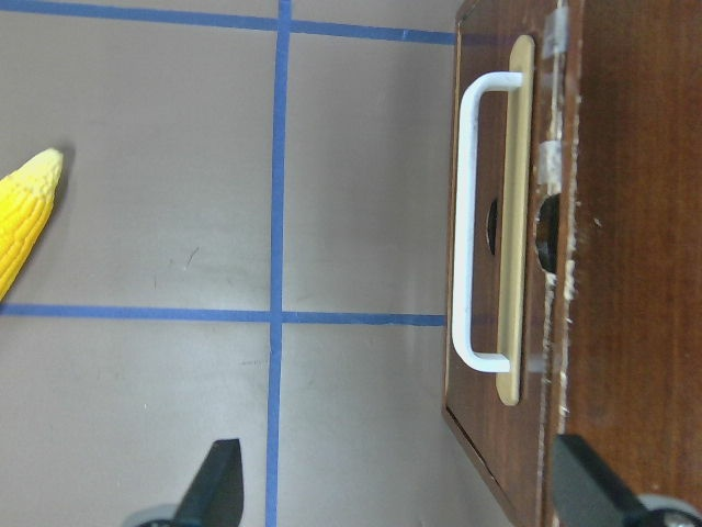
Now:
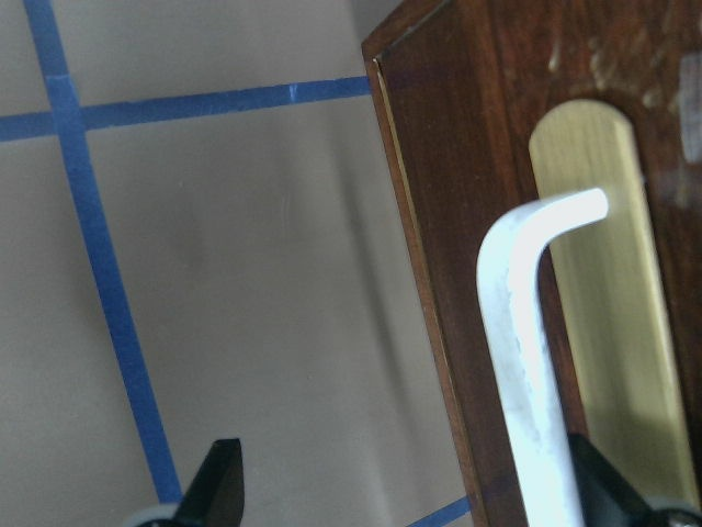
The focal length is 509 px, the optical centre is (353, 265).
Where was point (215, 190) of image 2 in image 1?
[345, 79]
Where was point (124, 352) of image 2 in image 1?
[277, 150]
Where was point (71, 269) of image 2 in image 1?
[265, 100]
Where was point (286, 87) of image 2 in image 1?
[402, 30]
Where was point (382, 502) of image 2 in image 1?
[388, 290]
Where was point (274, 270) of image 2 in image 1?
[364, 133]
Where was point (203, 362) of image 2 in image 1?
[313, 170]
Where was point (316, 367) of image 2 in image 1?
[372, 196]
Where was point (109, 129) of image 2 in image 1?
[301, 33]
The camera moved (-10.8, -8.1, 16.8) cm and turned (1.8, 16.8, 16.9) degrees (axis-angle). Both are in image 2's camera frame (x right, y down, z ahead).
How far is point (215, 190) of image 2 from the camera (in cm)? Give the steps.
In image 1: (345, 79)
Lens distortion: small
With the camera's turn undone = (345, 79) rotated by (-1.8, -16.8, -16.9) degrees = (138, 119)
Shift in x = 138 − 215 = -77 px
Pixels from centre = 138 − 353 = -215 px
Depth = (focal length × move right − pixels from centre × move ahead) ÷ shift = (509 × (-10.8) − (-215) × 16.8) ÷ (-77) = (-5497.2 − (-3612)) ÷ (-77) = -1885.2 ÷ (-77) = 24.5 cm
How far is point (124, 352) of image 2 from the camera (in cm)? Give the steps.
In image 1: (277, 150)
Lens distortion: small
With the camera's turn undone = (277, 150) rotated by (-1.8, -16.8, -16.9) degrees = (83, 209)
Shift in y = 209 − 352 = -143 px
Pixels from centre = 209 − 265 = -56 px
Depth = (focal length × move down − pixels from centre × move ahead) ÷ shift = (509 × (-8.1) − (-56) × 16.8) ÷ (-143) = (-4122.9 − (-940.8)) ÷ (-143) = -3182.1 ÷ (-143) = 22.3 cm
